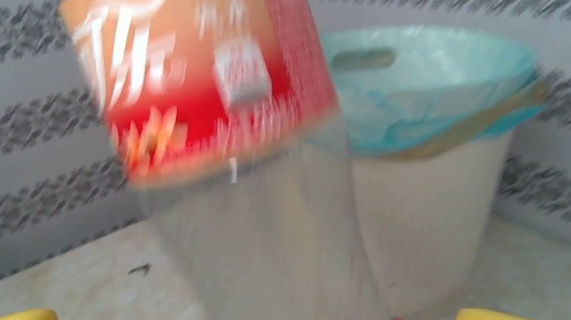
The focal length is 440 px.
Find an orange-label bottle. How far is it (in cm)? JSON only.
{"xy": [194, 30], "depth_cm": 9.0}
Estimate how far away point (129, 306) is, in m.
0.59
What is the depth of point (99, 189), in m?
0.78
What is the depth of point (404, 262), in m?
0.46
